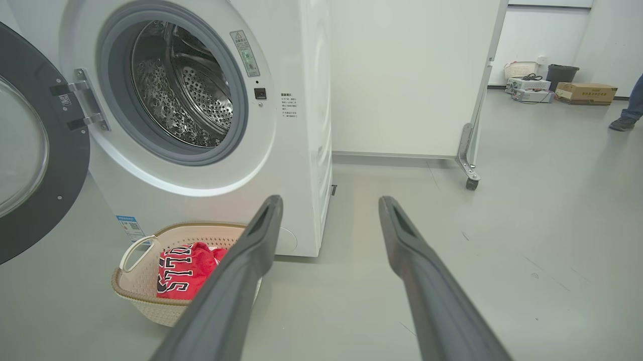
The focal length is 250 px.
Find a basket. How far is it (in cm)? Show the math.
Location: (519, 69)
Endpoints: (504, 71), (536, 66)
Apparent size = √((536 - 504)² + (71 - 66)²) = 32 px
Physical size ≈ 36.3 cm
Depth = focal length × physical size / apparent size = 250 × 36.3 / 32 = 283.6 cm
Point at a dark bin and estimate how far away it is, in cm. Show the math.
Location: (561, 73)
Endpoints: (547, 77), (572, 80)
Apparent size = √((572 - 547)² + (80 - 77)²) = 25 px
Physical size ≈ 24.2 cm
Depth = focal length × physical size / apparent size = 250 × 24.2 / 25 = 242.0 cm
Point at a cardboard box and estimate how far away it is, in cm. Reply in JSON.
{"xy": [574, 93], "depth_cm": 222.0}
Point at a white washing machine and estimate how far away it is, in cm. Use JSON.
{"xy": [193, 75], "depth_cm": 84.5}
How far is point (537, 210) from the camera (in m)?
0.89
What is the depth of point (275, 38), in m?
0.43
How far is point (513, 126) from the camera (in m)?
1.75
